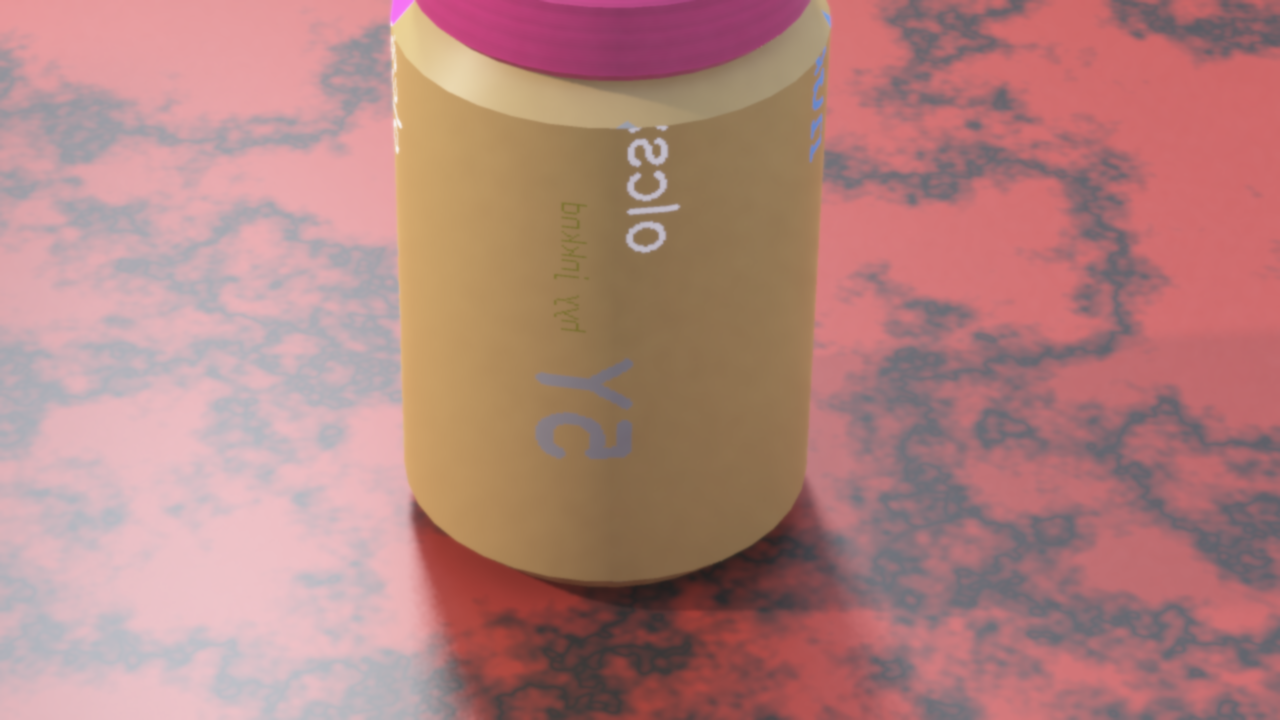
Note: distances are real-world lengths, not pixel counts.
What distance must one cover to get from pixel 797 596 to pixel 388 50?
0.184 metres

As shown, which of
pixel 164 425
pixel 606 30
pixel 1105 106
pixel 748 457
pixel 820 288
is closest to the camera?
pixel 606 30

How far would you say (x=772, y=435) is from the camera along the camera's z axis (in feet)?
1.727

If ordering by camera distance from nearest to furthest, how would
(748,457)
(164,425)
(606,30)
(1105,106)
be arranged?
(606,30) < (748,457) < (164,425) < (1105,106)

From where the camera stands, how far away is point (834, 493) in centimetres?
55.6

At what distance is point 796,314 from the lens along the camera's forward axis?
519 millimetres

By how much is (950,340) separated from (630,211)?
0.120 meters

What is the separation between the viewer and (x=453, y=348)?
1.683ft

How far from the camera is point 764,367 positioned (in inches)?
20.32

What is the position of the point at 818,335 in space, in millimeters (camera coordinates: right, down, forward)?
(31, -4, 593)

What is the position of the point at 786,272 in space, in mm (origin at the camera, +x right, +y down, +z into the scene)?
(22, -13, 510)

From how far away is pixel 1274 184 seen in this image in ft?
2.084

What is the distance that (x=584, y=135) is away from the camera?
1.575ft

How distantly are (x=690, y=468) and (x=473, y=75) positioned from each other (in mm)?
73

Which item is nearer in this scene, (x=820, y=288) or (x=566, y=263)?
(x=566, y=263)

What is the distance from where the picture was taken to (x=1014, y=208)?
2.057 feet

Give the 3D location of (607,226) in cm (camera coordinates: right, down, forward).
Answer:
(-0.5, -1.9, 48.9)

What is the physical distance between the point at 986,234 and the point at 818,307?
0.040 m

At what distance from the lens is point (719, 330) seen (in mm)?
505

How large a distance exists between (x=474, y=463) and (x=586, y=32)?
0.264ft

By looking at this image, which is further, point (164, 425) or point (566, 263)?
point (164, 425)

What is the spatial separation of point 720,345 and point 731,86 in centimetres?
4.3

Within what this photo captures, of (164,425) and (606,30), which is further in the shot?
(164,425)
